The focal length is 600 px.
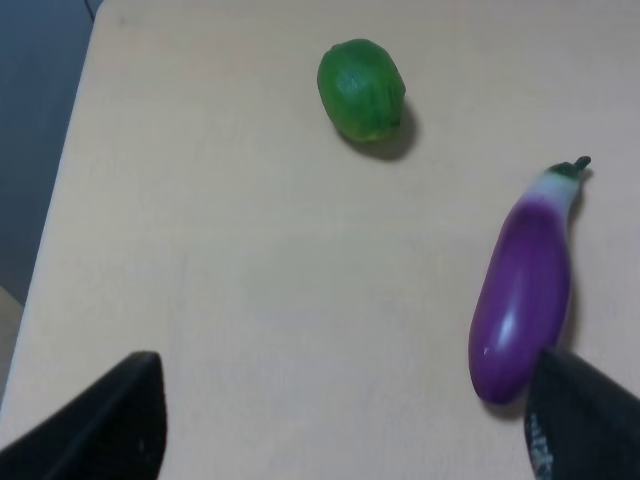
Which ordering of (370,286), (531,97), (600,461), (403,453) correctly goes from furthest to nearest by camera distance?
(531,97), (370,286), (403,453), (600,461)

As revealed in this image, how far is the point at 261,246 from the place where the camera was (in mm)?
418

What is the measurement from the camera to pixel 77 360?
38.0 centimetres

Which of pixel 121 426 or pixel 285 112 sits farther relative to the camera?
pixel 285 112

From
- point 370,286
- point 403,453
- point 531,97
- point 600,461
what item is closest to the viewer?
point 600,461

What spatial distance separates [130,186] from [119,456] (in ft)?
1.229

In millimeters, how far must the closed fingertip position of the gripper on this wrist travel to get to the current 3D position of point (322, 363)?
253

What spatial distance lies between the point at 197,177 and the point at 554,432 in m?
0.377

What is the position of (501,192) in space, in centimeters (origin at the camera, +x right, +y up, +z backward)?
(12.5, 3.7, -43.2)

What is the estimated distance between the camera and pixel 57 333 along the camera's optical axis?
1.282 ft

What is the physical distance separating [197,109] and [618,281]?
1.090 ft

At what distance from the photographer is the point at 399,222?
0.423 meters

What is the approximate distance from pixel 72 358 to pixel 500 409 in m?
0.261

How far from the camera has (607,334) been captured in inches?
14.72

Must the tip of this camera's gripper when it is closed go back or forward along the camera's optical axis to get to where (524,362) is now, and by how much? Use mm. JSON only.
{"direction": "forward", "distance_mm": 198}

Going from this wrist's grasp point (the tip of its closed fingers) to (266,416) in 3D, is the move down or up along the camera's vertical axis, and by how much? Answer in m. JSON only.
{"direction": "down", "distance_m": 0.071}

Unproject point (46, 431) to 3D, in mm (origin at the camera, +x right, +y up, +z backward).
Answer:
(-41, -28, -91)

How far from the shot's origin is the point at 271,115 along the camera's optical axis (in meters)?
0.480

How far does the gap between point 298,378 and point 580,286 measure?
0.189 metres

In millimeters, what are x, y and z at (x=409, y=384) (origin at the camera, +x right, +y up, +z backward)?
(50, -84, -363)

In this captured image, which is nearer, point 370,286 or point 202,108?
point 370,286

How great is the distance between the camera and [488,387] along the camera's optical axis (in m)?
0.327

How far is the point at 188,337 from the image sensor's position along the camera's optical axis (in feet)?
1.264

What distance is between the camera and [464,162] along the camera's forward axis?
0.447m

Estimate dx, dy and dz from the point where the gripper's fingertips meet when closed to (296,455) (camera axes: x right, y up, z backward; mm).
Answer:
(-20, -90, -221)

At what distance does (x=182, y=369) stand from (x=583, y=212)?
28.7 centimetres
